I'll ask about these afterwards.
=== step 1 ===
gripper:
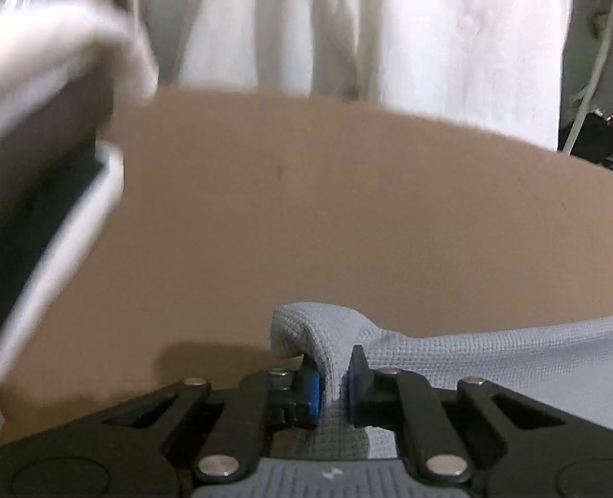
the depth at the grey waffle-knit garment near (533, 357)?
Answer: 19.0 cm.
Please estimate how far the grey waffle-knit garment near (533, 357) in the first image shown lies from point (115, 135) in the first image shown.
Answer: 43.2 cm.
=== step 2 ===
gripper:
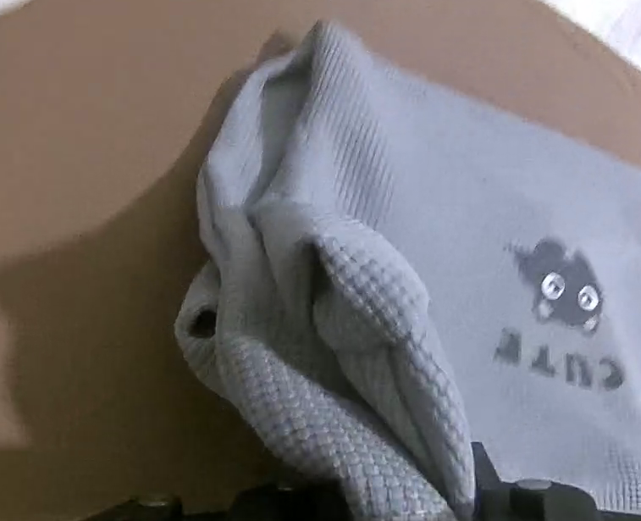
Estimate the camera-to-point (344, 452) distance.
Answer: 10.3 cm.
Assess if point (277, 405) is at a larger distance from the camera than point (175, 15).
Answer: No.
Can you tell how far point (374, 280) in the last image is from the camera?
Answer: 11.4 cm.
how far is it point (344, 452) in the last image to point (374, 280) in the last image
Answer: 3.1 cm.
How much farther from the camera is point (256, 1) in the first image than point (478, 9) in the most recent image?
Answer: 24.1 cm.
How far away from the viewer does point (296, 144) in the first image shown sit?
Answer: 38.3 cm.
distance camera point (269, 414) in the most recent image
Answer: 10.8 cm.
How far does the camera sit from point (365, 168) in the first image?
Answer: 35.5 cm.
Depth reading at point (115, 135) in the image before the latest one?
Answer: 38.0 cm.
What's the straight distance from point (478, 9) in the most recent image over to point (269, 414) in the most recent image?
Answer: 38.8 cm.
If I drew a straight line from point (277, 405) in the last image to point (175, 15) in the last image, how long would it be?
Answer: 20.5 cm.
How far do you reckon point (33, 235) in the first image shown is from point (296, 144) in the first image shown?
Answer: 25.7 cm.
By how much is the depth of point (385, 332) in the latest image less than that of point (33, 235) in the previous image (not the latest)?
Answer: 11.1 cm.
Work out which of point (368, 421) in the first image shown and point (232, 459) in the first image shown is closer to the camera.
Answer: Point (232, 459) in the first image shown.
